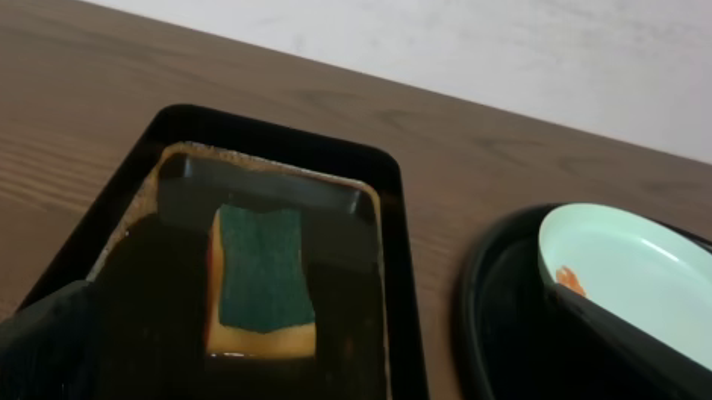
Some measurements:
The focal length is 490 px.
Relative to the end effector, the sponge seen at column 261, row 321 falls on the left.
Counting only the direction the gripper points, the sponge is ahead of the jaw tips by 0.11 metres.
